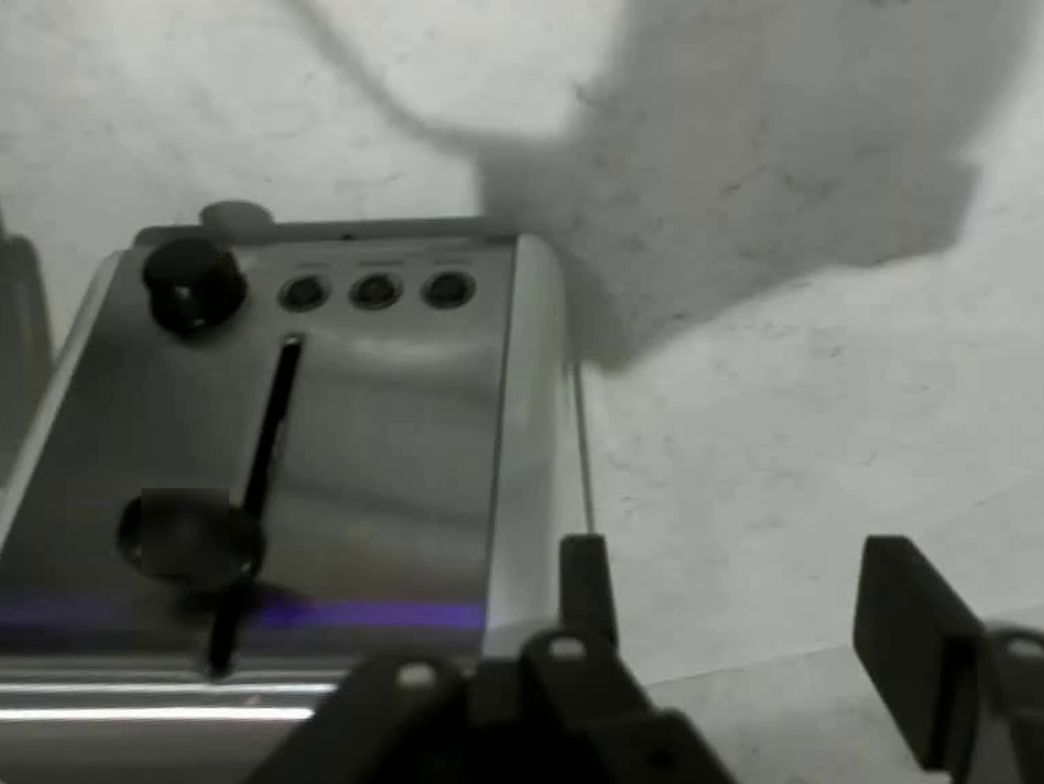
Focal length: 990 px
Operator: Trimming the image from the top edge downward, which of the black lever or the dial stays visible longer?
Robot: the black lever
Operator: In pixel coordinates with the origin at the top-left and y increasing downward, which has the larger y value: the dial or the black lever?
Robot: the black lever
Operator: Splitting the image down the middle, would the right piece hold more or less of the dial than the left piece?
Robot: less
